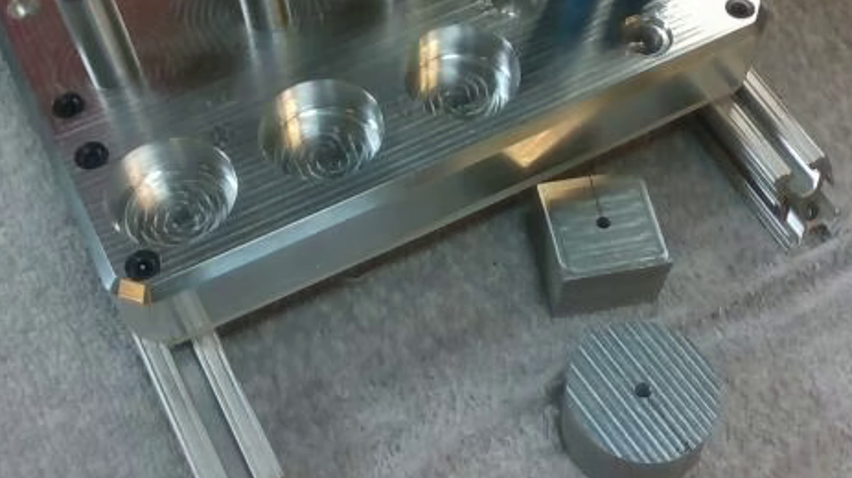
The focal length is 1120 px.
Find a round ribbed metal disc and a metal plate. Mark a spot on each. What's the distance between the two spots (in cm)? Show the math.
Round ribbed metal disc: pixel (641, 403), depth ≈ 35.5 cm
Metal plate: pixel (253, 199), depth ≈ 35.6 cm
Offset across the image ≈ 13.9 cm
Depth offset = 35.6 - 35.5 = 0.1 cm
Distance = sqrt(offset across the image^2 + depth offset^2) = sqrt(13.9^2 + 0.1^2) = 13.9 cm
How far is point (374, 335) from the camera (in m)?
0.395
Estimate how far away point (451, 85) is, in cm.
38.5
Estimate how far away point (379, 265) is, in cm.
40.9
